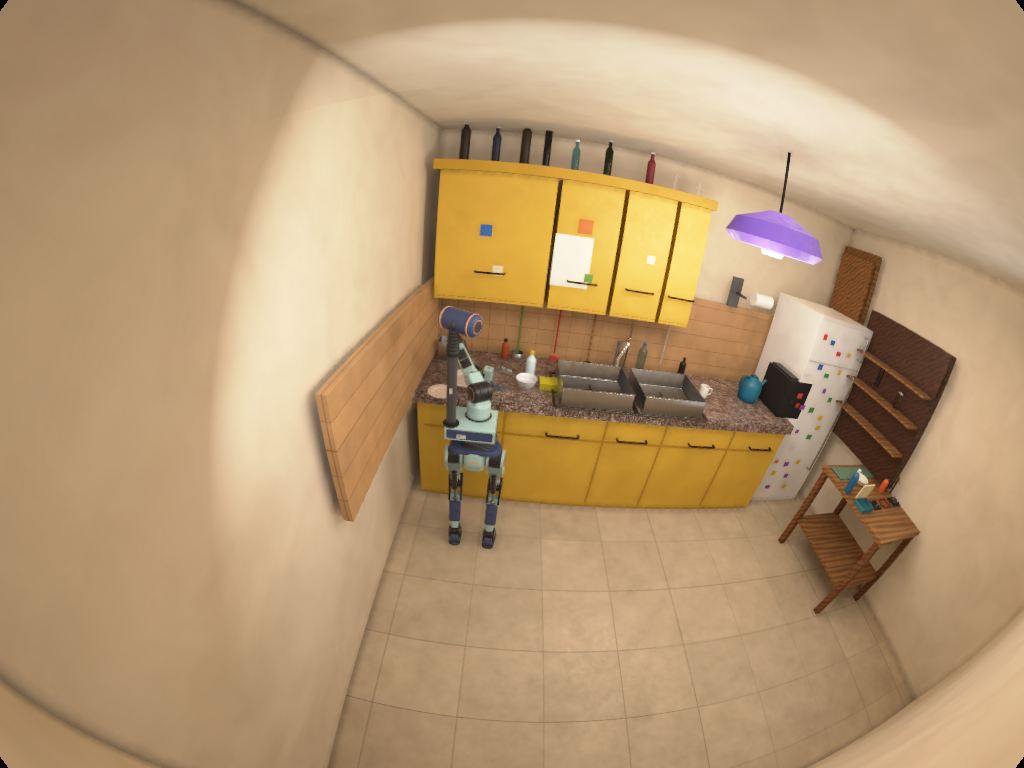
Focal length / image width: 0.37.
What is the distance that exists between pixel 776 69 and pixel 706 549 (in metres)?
3.02

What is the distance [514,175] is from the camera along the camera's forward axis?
7.234 feet

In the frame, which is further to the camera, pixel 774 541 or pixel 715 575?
pixel 774 541

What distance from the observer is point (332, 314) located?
1.33 metres

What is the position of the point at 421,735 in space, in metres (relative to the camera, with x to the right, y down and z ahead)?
(-0.452, 1.755, 1.295)

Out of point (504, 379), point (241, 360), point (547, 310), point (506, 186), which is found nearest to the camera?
point (241, 360)

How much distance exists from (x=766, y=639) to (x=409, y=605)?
2400 millimetres

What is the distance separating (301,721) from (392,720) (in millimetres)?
597

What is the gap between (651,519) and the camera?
9.314ft

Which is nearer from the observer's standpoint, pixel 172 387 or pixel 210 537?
pixel 172 387

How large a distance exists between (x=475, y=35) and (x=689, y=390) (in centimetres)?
265.1

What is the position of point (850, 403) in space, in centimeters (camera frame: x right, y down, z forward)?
(300.5, 17.3, 244.9)

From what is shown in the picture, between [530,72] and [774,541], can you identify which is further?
[774,541]

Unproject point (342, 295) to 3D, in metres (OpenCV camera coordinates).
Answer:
(-0.675, -0.353, 1.392)

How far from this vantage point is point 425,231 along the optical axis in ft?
8.31

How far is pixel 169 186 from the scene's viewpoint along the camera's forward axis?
1.480 feet

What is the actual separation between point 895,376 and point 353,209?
11.838 feet

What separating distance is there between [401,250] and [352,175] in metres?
0.81

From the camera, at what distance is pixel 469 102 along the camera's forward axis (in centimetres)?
159.2

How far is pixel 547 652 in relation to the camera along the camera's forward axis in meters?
1.82

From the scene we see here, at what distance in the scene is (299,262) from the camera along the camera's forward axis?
1030mm

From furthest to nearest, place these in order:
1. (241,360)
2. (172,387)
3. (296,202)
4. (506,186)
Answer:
(506,186), (296,202), (241,360), (172,387)

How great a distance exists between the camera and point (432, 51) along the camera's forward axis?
89.4 cm
